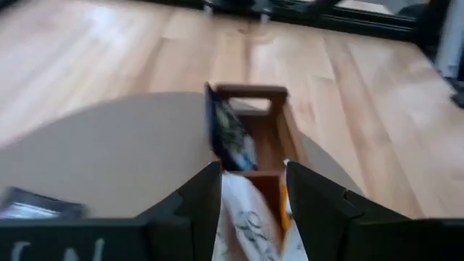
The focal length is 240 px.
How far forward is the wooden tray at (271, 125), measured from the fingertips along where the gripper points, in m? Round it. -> 0.14
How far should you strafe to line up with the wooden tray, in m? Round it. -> right: 0.03
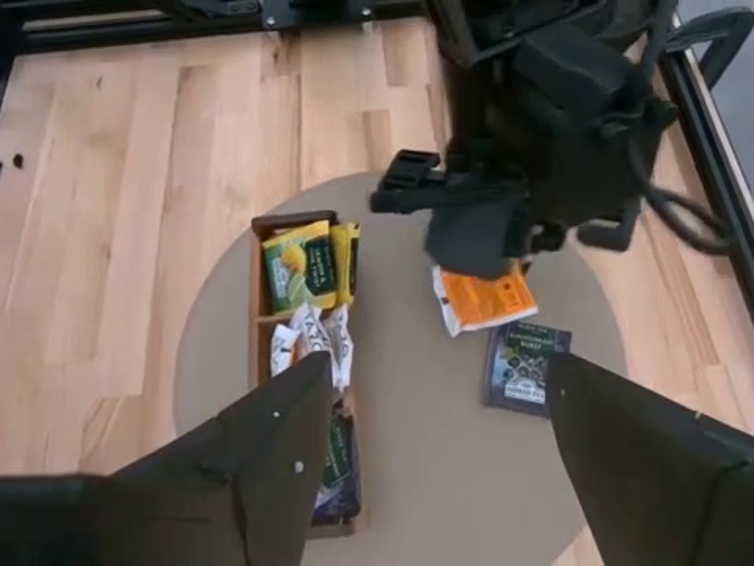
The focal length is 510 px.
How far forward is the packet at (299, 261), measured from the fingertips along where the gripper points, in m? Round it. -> 0.28
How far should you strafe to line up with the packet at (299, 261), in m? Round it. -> left: 0.09
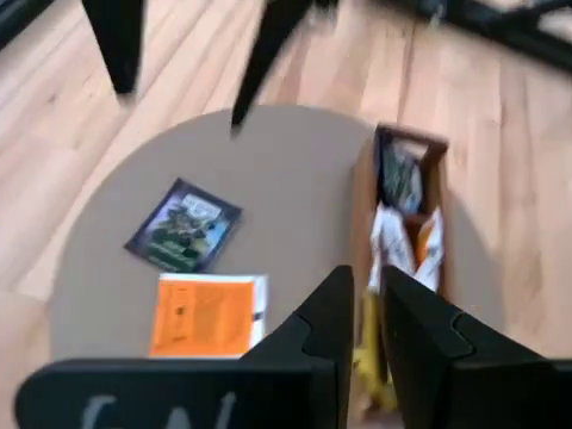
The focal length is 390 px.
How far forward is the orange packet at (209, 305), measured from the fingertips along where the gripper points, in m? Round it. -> 0.16
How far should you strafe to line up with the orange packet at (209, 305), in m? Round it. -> left: 0.11
